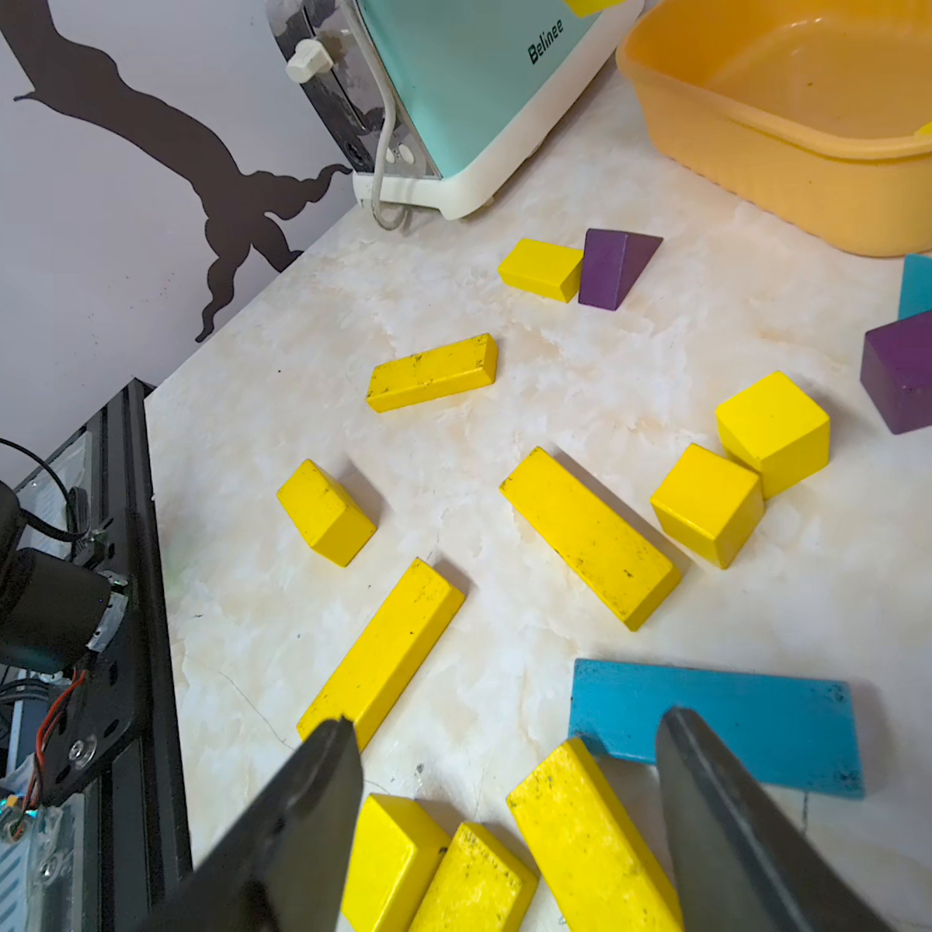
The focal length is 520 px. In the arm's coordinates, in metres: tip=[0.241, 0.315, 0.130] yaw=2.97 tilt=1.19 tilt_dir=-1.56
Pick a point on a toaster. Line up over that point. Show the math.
Toaster: at (466, 90)
Where the gripper would land: (642, 817)
Offset right in the image ≈ -0.046 m
Offset up in the image ≈ 0.407 m
Image right, in the arm's axes = (cos(yaw), sin(yaw)) = (cos(2.97), sin(2.97)) = (-0.985, 0.171)
Image up, in the arm's axes = (-sin(yaw), cos(yaw)) = (-0.171, -0.985)
Move = offset right × image right + offset up × image up = -0.046 × (-0.985, 0.171) + 0.407 × (-0.171, -0.985) = (-0.024, -0.409) m
Goal = tip + move = (0.241, 0.315) + (-0.024, -0.409) = (0.217, -0.094) m
Distance to move = √((-0.024)² + (-0.409)²) = 0.410 m
Lined up before moving (within 0.02 m)? 0.410 ≥ 0.02, so no
